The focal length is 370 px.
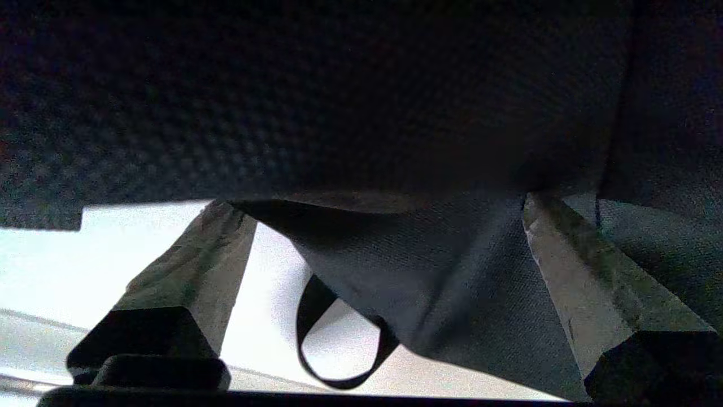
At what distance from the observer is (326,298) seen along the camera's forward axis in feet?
0.625

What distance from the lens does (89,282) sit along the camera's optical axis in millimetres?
137

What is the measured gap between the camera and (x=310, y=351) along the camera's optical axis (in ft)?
0.660

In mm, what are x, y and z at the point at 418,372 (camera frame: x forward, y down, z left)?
(247, 110, -37)

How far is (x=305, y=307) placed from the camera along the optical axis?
0.610 feet

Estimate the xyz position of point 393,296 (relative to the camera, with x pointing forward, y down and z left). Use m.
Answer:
(0.149, 0.035, -0.012)

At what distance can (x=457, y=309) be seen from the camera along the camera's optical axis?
147 mm

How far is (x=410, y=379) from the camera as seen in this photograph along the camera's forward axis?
248 millimetres

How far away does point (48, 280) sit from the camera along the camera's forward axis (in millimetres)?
136

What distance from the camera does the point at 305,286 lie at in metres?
0.182

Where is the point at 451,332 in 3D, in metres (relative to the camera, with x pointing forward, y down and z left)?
(0.158, 0.053, -0.038)

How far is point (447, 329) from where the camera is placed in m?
0.157

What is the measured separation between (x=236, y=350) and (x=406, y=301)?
9.0cm
